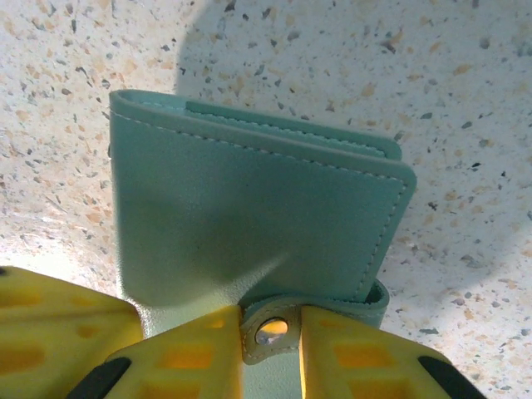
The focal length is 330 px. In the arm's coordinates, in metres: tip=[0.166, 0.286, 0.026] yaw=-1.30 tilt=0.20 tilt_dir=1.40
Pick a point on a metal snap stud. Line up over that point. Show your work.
Metal snap stud: pixel (273, 331)
Where the gripper would land: (272, 323)
Gap right in the image ≈ 0.000 m
Gap up in the image ≈ 0.001 m
Image right, in the arm's axes = (cos(yaw), sin(yaw)) = (cos(-1.30), sin(-1.30)) = (0.267, -0.964)
Image up, in the arm's axes = (-sin(yaw), cos(yaw)) = (0.964, 0.267)
Move = gap right × image right + gap up × image up = 0.000 × (0.267, -0.964) + 0.001 × (0.964, 0.267) = (0.001, 0.000) m
Goal = tip + move = (0.166, 0.286) + (0.001, 0.000) = (0.167, 0.286) m
Length of the move = √(0.001² + 0.000²) = 0.001 m
Lined up before the move (within 0.02 m)? 0.001 < 0.02, so yes
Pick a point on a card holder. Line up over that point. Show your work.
Card holder: pixel (250, 208)
Where the gripper would land: (272, 323)
Gap right in the image ≈ -0.006 m
Gap up in the image ≈ 0.036 m
Image right, in the arm's axes = (cos(yaw), sin(yaw)) = (cos(-1.30), sin(-1.30)) = (0.267, -0.964)
Image up, in the arm's axes = (-sin(yaw), cos(yaw)) = (0.964, 0.267)
Move = gap right × image right + gap up × image up = -0.006 × (0.267, -0.964) + 0.036 × (0.964, 0.267) = (0.033, 0.015) m
Goal = tip + move = (0.166, 0.286) + (0.033, 0.015) = (0.199, 0.301) m
Length of the move = √(0.033² + 0.015²) = 0.036 m
Lined up before the move (within 0.02 m)? 0.036 ≥ 0.02, so no
